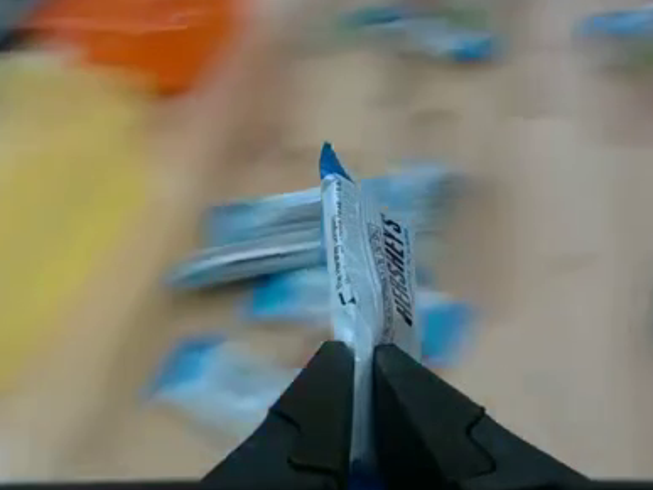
distance camera to the spot at pixel column 218, row 379: 25 centimetres
sensor-to-spot at pixel column 142, row 59 distance: 39 centimetres
far object the spot at pixel column 586, row 470 vs the spot at pixel column 132, row 232: The spot at pixel column 132, row 232
3D distance between the spot at pixel column 618, row 249 and the spot at pixel column 547, row 467: 25 centimetres
measured depth of the spot at pixel column 618, row 249: 28 centimetres
